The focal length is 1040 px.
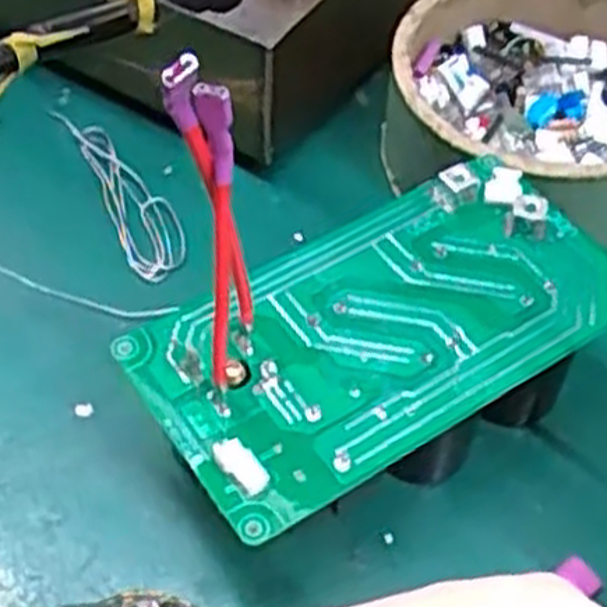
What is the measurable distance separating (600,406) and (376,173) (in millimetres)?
134

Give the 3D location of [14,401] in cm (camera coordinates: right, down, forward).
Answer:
(-10.3, 3.5, 36.5)

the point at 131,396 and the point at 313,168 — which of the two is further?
the point at 313,168

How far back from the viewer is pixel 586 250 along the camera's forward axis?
1.129ft

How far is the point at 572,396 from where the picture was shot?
371 millimetres

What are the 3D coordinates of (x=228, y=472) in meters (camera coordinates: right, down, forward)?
(-0.021, 0.047, 0.288)

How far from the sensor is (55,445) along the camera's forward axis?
35.4 cm

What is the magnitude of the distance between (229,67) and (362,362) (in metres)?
0.14

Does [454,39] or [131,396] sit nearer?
[131,396]

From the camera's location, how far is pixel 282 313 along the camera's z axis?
0.32 meters

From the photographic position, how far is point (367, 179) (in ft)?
1.43

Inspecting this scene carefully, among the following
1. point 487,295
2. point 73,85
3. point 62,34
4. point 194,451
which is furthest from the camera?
point 73,85

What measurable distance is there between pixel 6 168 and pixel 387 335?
0.21 metres

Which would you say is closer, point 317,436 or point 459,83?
point 317,436

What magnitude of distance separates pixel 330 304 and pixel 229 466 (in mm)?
67

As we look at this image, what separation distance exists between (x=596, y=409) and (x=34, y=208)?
0.24m

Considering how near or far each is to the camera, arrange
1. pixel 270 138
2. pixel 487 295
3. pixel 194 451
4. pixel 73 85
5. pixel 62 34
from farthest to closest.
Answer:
pixel 73 85 > pixel 270 138 > pixel 62 34 > pixel 487 295 > pixel 194 451

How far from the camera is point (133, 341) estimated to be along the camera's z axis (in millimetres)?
316

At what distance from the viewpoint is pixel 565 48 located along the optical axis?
0.43 metres

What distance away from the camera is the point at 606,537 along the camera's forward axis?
341mm

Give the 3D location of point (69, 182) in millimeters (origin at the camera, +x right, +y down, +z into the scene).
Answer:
(-103, -53, 453)

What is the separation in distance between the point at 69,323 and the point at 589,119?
0.22 meters

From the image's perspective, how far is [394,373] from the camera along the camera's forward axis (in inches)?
12.32
